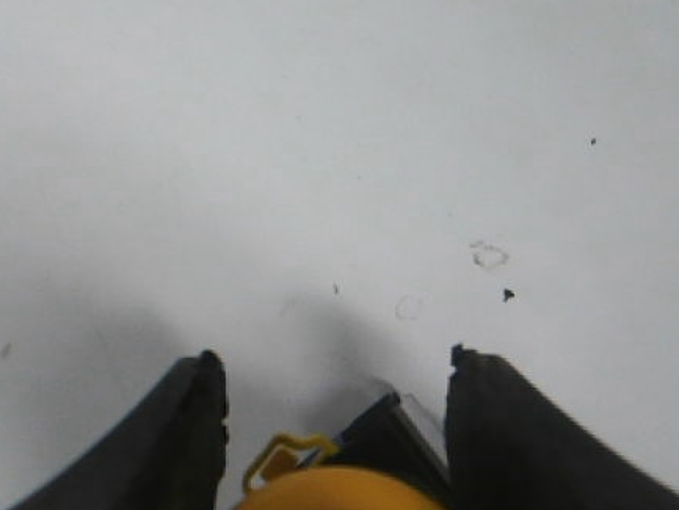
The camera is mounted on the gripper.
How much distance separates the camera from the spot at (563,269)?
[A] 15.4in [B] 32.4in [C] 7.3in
C
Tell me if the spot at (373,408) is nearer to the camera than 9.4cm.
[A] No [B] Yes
A
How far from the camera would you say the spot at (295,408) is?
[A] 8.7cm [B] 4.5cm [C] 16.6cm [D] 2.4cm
C
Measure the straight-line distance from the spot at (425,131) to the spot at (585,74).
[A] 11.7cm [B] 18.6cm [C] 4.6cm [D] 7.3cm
C
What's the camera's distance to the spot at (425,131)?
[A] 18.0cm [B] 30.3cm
A
